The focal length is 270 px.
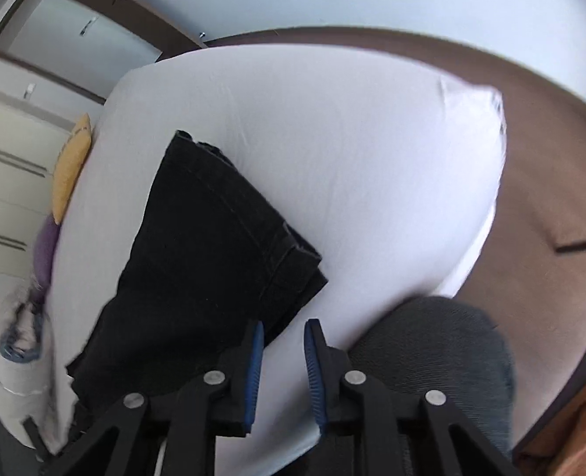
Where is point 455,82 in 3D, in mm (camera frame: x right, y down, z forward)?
(115, -110, 140)

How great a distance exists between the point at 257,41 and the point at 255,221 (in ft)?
5.613

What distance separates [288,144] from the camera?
0.174 metres

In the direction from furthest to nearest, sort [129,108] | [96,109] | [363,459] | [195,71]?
[96,109] → [129,108] → [195,71] → [363,459]

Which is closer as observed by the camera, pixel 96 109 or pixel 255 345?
pixel 255 345

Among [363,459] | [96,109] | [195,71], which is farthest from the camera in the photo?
[96,109]

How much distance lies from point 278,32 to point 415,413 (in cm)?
173.1

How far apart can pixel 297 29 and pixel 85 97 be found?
2052 mm

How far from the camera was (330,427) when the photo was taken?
0.201 ft

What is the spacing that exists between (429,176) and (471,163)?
0.037 meters

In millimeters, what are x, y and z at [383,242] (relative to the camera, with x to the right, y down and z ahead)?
(48, 2, 139)

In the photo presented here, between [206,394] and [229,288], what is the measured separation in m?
0.107

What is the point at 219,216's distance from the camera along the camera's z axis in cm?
17.2

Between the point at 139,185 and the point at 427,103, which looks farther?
the point at 139,185

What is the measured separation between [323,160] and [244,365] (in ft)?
0.400

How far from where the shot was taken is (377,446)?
0.047m

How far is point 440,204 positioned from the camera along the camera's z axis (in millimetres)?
139

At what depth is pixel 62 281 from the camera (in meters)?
0.633

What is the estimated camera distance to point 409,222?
0.452 feet

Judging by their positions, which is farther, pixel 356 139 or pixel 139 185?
pixel 139 185

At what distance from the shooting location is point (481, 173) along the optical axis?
0.463 ft

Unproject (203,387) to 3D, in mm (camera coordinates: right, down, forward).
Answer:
(-26, 44, 67)

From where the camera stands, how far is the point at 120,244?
35.5 cm
